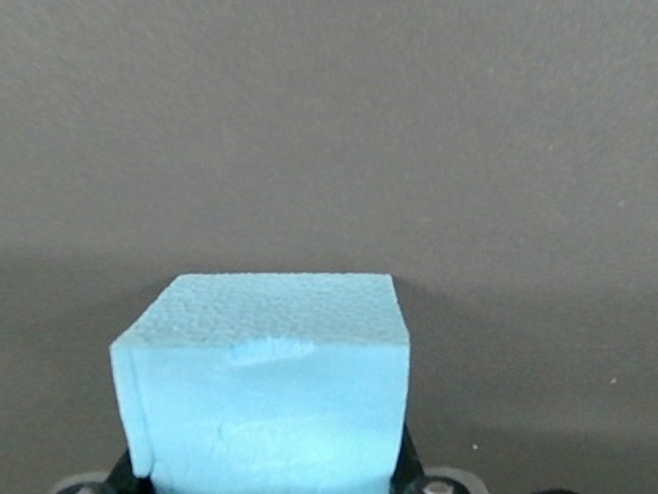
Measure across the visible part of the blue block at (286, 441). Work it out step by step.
Real size ≈ 5.7 cm
Edges: (128, 441), (399, 441)
Size in the image = 399 - 128 = 271 px
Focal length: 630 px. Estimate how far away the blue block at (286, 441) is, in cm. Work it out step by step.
Depth = focal length * real size / size in the image = 630 * 5.7 / 271 = 13.3 cm
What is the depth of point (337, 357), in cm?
13.0
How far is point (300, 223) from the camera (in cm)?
17.9
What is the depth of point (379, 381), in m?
0.13
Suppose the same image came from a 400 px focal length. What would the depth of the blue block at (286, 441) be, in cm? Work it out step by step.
Depth = focal length * real size / size in the image = 400 * 5.7 / 271 = 8.4 cm
